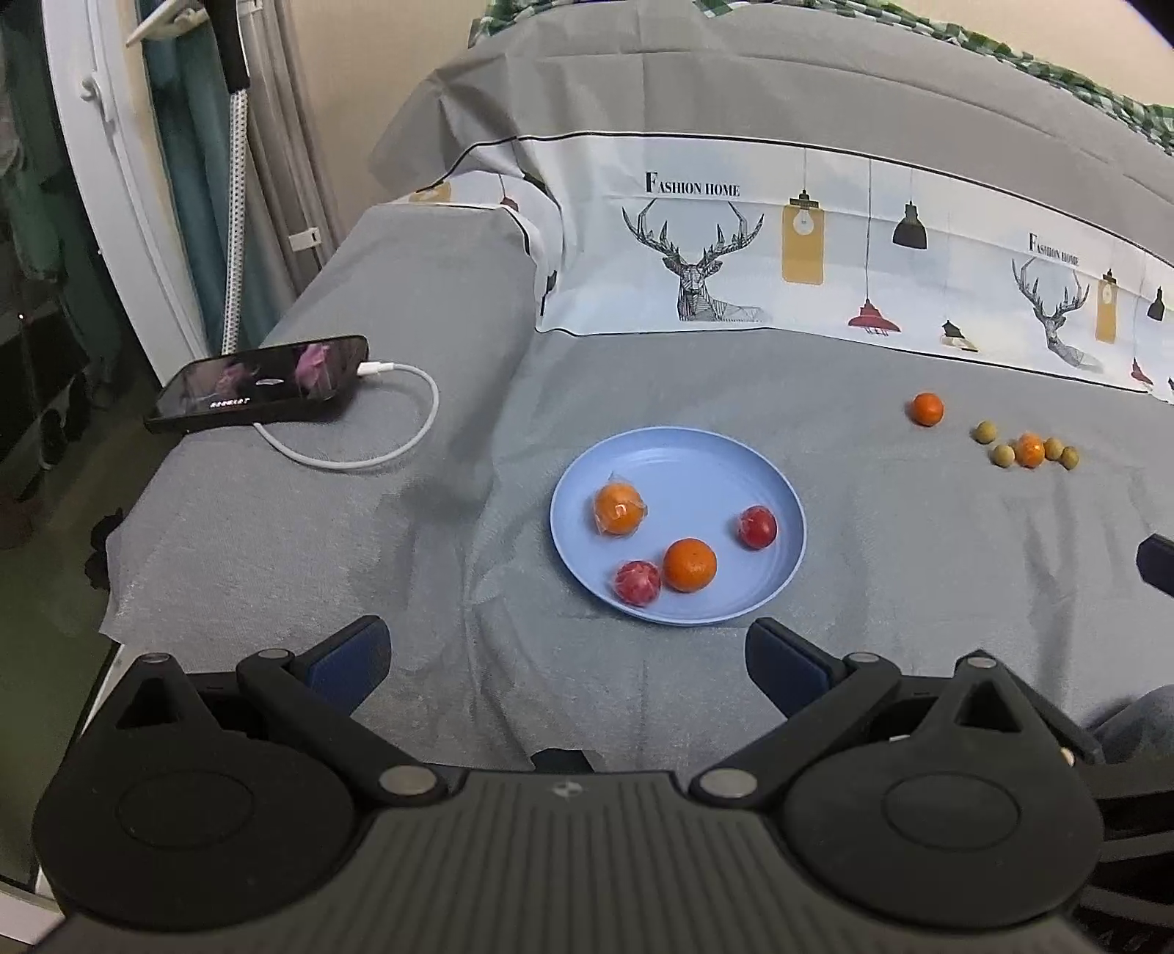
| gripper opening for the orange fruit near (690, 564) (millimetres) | 38 |
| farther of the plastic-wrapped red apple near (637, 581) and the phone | plastic-wrapped red apple |
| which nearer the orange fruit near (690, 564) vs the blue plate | orange fruit |
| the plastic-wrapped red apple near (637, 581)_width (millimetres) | 33 |
